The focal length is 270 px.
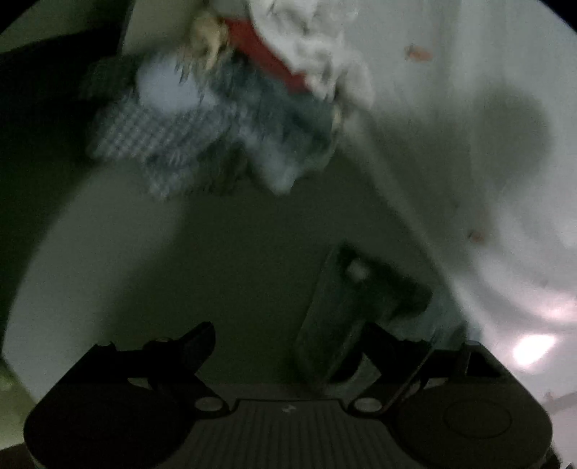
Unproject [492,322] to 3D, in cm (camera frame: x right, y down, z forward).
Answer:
(70.7, 21.0, 71.2)

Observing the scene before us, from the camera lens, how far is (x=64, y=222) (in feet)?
0.654

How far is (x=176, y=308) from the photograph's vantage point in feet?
0.800

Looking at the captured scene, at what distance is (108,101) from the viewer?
20.9 cm

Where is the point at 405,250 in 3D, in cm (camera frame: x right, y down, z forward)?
(28.4, -2.5, 60.3)

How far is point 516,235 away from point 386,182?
0.405 meters

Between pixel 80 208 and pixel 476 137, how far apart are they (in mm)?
736

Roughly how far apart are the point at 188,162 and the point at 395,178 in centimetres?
52.5

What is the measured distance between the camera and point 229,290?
0.946ft

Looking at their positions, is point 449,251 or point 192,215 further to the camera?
point 449,251

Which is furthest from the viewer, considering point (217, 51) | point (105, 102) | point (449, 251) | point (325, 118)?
point (449, 251)

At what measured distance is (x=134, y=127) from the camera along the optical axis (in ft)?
0.752

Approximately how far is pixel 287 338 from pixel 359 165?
0.512m

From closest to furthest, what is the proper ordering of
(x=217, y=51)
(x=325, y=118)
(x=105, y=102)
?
(x=105, y=102) → (x=217, y=51) → (x=325, y=118)

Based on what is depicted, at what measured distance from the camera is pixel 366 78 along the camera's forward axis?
42.0cm

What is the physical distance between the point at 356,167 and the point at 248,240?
44.1 centimetres

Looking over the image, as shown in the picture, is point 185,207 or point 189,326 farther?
point 185,207

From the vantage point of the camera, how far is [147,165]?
0.276m

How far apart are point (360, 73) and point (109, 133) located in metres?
0.432

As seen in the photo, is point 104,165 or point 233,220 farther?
point 233,220

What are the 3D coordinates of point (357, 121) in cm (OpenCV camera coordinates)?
(17.5, -34.2, 58.3)

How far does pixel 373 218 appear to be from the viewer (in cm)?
57.3

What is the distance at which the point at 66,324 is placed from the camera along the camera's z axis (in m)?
0.171
